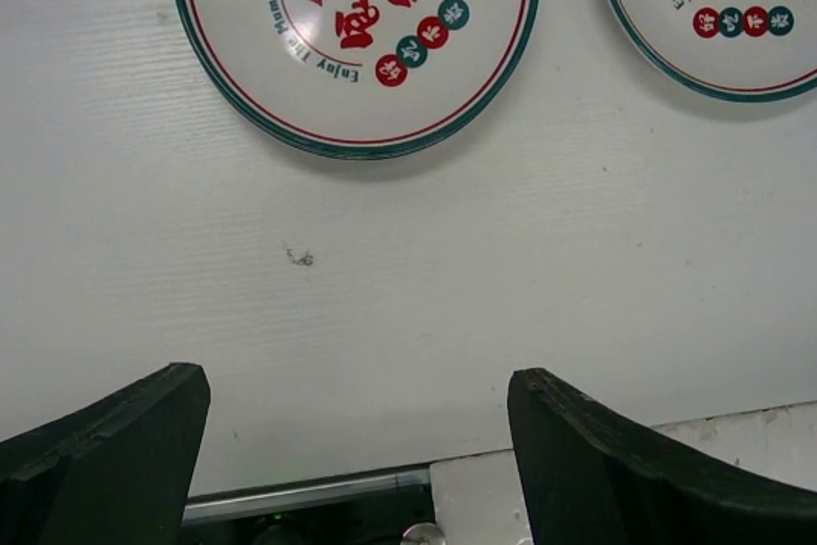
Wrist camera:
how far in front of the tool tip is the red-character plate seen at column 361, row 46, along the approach Approximately 0.248 m.
